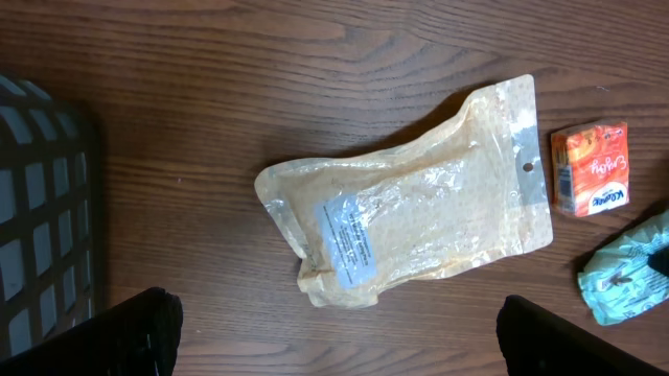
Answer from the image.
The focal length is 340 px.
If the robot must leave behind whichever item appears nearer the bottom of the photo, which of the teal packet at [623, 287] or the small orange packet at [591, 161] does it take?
the small orange packet
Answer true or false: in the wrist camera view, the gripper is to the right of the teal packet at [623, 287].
false
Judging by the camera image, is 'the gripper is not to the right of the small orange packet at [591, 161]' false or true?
true
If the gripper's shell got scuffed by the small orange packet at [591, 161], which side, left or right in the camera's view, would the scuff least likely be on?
left
